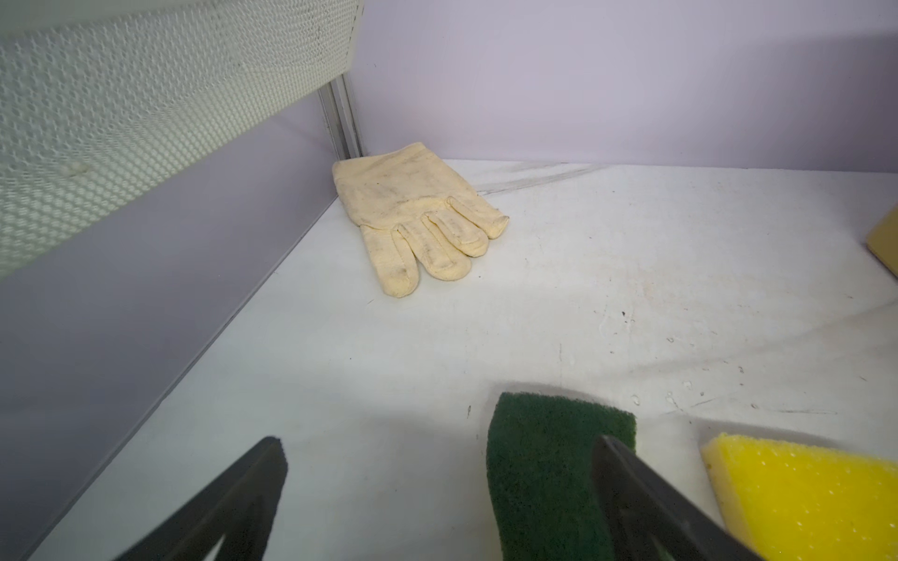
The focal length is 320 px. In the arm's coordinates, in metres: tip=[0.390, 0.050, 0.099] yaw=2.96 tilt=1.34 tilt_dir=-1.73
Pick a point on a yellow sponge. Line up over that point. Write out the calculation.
Yellow sponge: pixel (809, 501)
Going straight down, the gripper lands at: (458, 532)
Error right in the image ≈ 0.145 m
Error up in the image ≈ 0.002 m
Image right, in the arm's axes = (cos(yaw), sin(yaw)) = (cos(2.96), sin(2.96)) = (-0.984, 0.181)
Image up, in the arm's axes = (-sin(yaw), cos(yaw)) = (-0.181, -0.984)
Move = error right × image right + error up × image up = 0.145 × (-0.984, 0.181) + 0.002 × (-0.181, -0.984) = (-0.143, 0.024) m
Goal = tip + move = (0.390, 0.050) + (-0.143, 0.024) = (0.247, 0.074) m
Length of the move = √((-0.143)² + 0.024²) = 0.145 m
Already lined up (within 0.02 m)? 0.145 ≥ 0.02, so no
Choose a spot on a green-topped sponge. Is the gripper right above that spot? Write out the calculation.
Green-topped sponge: pixel (544, 429)
Going straight down, the gripper lands at: (458, 532)
Error right in the image ≈ 0.046 m
Error up in the image ≈ 0.033 m
Image right, in the arm's axes = (cos(yaw), sin(yaw)) = (cos(2.96), sin(2.96)) = (-0.984, 0.181)
Image up, in the arm's axes = (-sin(yaw), cos(yaw)) = (-0.181, -0.984)
Move = error right × image right + error up × image up = 0.046 × (-0.984, 0.181) + 0.033 × (-0.181, -0.984) = (-0.051, -0.024) m
Goal = tip + move = (0.390, 0.050) + (-0.051, -0.024) = (0.339, 0.026) m
Length of the move = √((-0.051)² + (-0.024)²) = 0.056 m
Lined up (within 0.02 m)? 0.056 ≥ 0.02, so no
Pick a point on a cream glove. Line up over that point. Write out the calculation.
Cream glove: pixel (416, 209)
Going straight down, the gripper lands at: (458, 532)
Error right in the image ≈ -0.032 m
Error up in the image ≈ 0.253 m
Image right, in the arm's axes = (cos(yaw), sin(yaw)) = (cos(2.96), sin(2.96)) = (-0.984, 0.181)
Image up, in the arm's axes = (-sin(yaw), cos(yaw)) = (-0.181, -0.984)
Move = error right × image right + error up × image up = -0.032 × (-0.984, 0.181) + 0.253 × (-0.181, -0.984) = (-0.014, -0.255) m
Goal = tip + move = (0.390, 0.050) + (-0.014, -0.255) = (0.376, -0.205) m
Length of the move = √((-0.014)² + (-0.255)²) = 0.255 m
Already lined up (within 0.02 m)? 0.255 ≥ 0.02, so no
